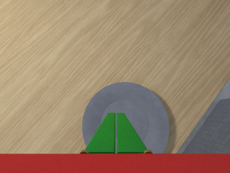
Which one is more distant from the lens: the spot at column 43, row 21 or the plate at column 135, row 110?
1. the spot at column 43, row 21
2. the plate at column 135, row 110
1
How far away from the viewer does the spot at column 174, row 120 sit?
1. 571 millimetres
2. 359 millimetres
2
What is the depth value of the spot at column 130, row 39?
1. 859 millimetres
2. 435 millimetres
2
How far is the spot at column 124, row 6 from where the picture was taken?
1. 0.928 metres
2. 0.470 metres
2
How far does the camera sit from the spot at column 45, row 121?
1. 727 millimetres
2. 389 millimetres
2
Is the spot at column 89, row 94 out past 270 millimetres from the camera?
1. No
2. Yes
2
